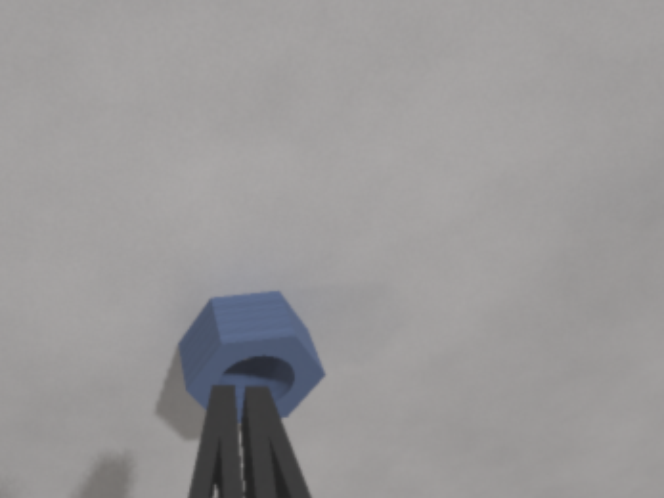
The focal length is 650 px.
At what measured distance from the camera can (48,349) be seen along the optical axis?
0.164 metres

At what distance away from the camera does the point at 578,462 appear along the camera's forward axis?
0.276m

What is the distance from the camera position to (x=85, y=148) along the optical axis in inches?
5.19

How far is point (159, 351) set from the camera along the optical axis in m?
0.177

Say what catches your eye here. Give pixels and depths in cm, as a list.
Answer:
- nut (245, 336): 16.1 cm

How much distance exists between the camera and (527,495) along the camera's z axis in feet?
0.928

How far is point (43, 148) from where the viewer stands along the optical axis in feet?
0.421
